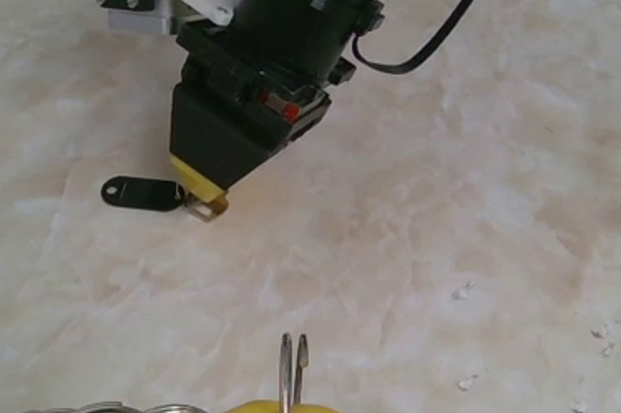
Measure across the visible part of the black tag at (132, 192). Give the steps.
Actual span ≈ 4.9 cm
Endpoints: (102, 190), (184, 198)
Span in the image = √((184 - 102)² + (198 - 190)²) = 82 px
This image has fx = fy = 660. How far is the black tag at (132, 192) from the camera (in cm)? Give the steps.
Distance = focal length × actual span / span in the image = 660 × 4.9 / 82 = 39.4 cm
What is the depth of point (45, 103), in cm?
42.7
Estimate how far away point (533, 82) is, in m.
0.465
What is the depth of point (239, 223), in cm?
37.1
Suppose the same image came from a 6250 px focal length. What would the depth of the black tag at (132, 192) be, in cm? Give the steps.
Distance = focal length × actual span / span in the image = 6250 × 4.9 / 82 = 373.5 cm
